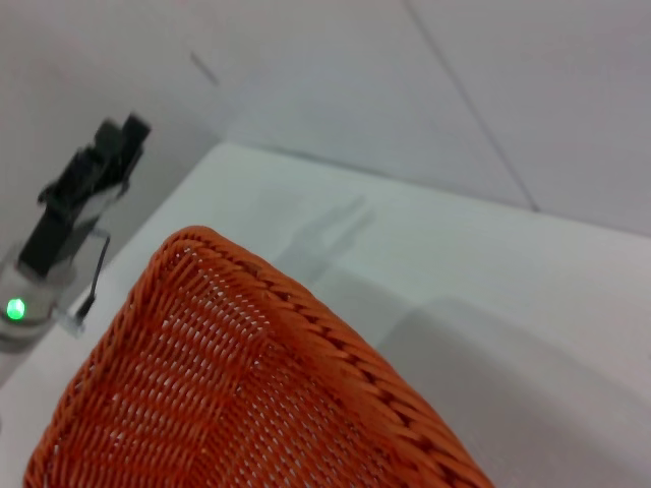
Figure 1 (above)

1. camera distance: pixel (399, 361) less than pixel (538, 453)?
no
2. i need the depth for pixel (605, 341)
approx. 37.2cm
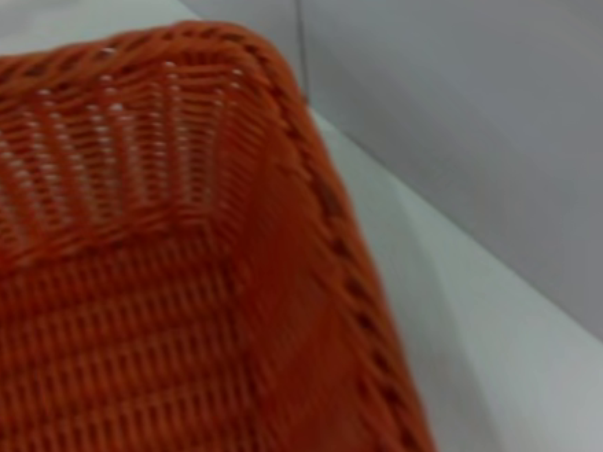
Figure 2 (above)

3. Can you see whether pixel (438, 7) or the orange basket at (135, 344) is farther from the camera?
the orange basket at (135, 344)
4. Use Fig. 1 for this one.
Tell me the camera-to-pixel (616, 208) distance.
approx. 39.7cm
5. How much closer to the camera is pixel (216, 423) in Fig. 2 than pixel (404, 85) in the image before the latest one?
14.0cm
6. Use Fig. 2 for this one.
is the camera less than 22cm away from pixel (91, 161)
no
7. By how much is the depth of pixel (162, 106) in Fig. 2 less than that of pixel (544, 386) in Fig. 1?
6.4cm
